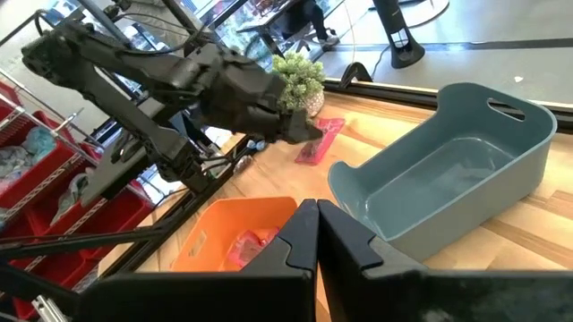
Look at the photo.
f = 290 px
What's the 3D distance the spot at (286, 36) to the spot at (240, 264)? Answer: 99.6 in
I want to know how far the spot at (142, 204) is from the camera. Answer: 84.2 in
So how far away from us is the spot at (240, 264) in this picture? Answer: 16.9 in
